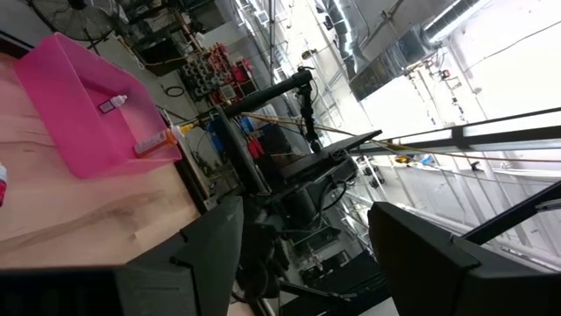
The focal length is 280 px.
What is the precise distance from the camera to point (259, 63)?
4.618 metres

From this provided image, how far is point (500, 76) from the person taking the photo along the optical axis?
2.336m

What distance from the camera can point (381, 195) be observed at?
4688 millimetres

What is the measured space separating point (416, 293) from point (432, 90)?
3.423 metres

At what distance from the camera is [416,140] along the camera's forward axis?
3383 mm

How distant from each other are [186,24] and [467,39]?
3119 mm

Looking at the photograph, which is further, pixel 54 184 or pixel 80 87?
pixel 80 87

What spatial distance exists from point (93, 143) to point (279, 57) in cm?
458.9

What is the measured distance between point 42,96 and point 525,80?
2.891 meters

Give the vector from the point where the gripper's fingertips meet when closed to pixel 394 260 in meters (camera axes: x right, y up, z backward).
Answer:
(0.024, -0.011, 0.024)

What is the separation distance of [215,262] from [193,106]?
4.179 meters

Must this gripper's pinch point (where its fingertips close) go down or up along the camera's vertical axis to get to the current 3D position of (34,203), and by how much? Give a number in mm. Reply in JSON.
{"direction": "down", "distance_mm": 24}

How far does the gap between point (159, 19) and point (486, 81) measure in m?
3.704

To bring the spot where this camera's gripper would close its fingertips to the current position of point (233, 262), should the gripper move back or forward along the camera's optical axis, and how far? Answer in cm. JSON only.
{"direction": "back", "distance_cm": 2.1}

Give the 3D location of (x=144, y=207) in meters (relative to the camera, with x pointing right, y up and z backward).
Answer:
(-0.236, -0.080, -0.481)

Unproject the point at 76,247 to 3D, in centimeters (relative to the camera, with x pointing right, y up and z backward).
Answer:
(-22.6, -9.5, -30.8)

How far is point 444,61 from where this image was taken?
9.092ft

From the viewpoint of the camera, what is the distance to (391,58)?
2.947 m

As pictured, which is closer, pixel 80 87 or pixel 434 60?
pixel 80 87

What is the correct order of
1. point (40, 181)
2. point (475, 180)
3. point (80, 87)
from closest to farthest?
1. point (40, 181)
2. point (80, 87)
3. point (475, 180)

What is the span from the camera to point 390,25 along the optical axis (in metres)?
3.151

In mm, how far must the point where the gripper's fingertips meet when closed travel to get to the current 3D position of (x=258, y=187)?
497

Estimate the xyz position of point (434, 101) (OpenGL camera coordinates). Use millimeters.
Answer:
(1626, 636, -3031)

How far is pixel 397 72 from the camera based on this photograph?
2956 millimetres

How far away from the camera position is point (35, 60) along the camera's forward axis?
34.7 cm

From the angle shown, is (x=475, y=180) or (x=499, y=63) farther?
(x=475, y=180)

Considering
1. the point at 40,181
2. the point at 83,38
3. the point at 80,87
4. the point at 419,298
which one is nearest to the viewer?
the point at 419,298
